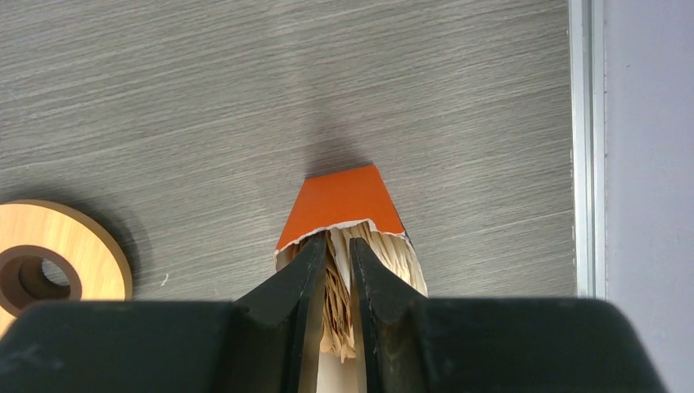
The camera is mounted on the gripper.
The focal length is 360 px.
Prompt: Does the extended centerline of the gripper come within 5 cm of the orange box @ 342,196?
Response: Yep

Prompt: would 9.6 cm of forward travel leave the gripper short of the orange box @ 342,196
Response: Nope

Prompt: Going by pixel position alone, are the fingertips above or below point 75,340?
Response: Above

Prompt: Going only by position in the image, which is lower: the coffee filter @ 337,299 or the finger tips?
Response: The coffee filter @ 337,299

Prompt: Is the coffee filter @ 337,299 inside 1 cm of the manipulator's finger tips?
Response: Nope

